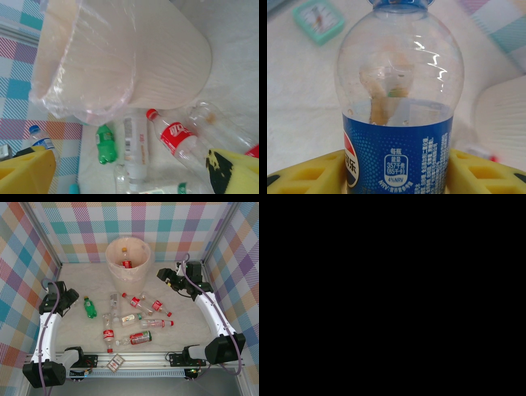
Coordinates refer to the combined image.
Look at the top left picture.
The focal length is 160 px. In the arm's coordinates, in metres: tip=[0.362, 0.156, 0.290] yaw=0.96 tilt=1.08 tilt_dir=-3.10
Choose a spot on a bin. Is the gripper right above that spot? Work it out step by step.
Bin: pixel (121, 56)
Going straight down, the gripper lands at: (255, 151)
Error right in the image ≈ -0.059 m
Error up in the image ≈ 0.114 m
Image right, in the arm's axes = (cos(yaw), sin(yaw)) = (cos(0.96), sin(0.96)) = (0.574, 0.819)
Image up, in the arm's axes = (-sin(yaw), cos(yaw)) = (-0.819, 0.574)
Move = error right × image right + error up × image up = -0.059 × (0.574, 0.819) + 0.114 × (-0.819, 0.574) = (-0.127, 0.017) m
Target = tip + move = (0.362, 0.156) + (-0.127, 0.017) = (0.235, 0.173) m
Distance to move = √((-0.127)² + 0.017²) = 0.128 m
Lined up (within 0.02 m)? 0.128 ≥ 0.02, so no
